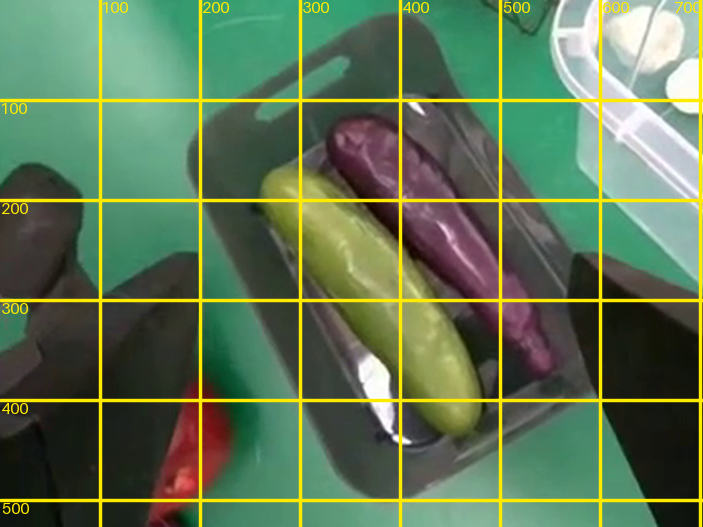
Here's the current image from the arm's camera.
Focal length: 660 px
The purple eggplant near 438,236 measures 0.033 meters across.
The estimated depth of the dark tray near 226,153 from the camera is 0.348 meters.
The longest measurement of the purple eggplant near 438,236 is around 0.160 meters.
